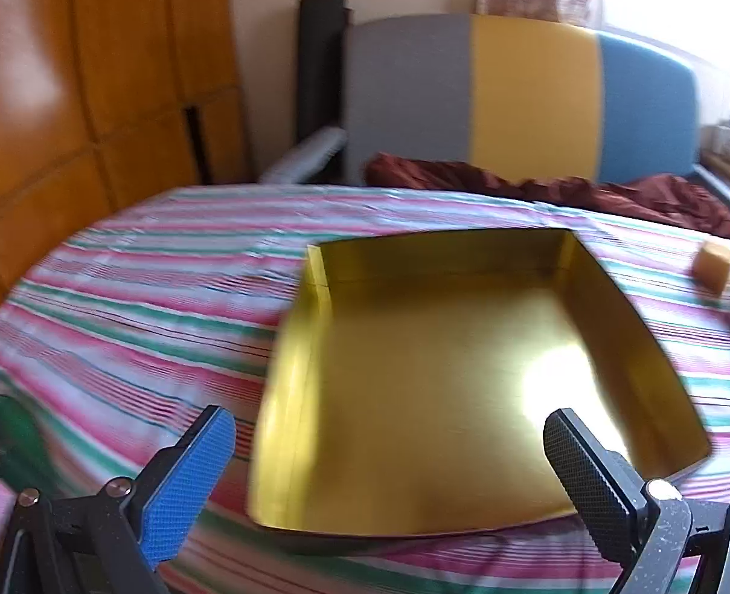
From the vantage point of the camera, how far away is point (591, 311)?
12.08 inches

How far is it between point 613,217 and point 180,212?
74.2 cm

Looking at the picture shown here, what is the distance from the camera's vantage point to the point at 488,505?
0.20m

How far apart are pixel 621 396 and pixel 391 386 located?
0.19 metres

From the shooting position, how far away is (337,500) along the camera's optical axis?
211 mm

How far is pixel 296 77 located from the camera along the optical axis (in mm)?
1069

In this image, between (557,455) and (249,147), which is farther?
(249,147)

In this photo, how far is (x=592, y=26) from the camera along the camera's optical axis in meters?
0.83

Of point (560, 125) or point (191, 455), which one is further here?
point (560, 125)

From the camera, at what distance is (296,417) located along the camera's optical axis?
0.839 feet

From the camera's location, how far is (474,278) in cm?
37.5

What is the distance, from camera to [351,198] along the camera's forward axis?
564 mm

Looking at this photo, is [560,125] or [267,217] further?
[560,125]

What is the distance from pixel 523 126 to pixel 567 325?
2.630 ft

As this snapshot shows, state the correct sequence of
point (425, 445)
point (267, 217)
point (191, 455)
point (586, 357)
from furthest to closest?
point (267, 217) → point (586, 357) → point (425, 445) → point (191, 455)

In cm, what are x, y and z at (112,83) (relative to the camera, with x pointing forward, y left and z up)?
(67.3, 66.3, 54.6)

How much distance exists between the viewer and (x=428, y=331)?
32.4cm

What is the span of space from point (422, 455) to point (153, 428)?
218mm

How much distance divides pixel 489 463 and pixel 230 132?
4.557 ft

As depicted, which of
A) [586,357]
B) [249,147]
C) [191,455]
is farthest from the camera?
[249,147]

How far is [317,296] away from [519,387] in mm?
207

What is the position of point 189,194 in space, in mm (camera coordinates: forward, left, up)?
(685, 364, 210)

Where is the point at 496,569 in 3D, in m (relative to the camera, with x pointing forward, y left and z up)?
(0.160, -0.073, -0.156)
